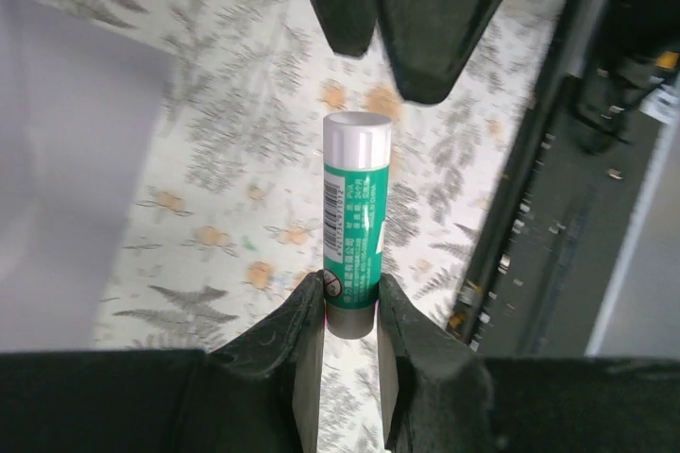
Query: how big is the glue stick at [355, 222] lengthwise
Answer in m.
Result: I'd put the glue stick at [355, 222] at 0.074 meters.
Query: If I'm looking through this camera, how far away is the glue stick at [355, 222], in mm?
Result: That's 119 millimeters.
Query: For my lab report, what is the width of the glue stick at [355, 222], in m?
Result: I'd put it at 0.019 meters.
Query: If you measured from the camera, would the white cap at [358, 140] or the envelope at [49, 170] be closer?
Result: The white cap, I think.
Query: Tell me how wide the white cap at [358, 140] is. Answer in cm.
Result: It measures about 1.8 centimeters.
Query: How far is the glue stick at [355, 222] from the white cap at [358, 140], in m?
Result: Roughly 0.024 meters in a straight line.
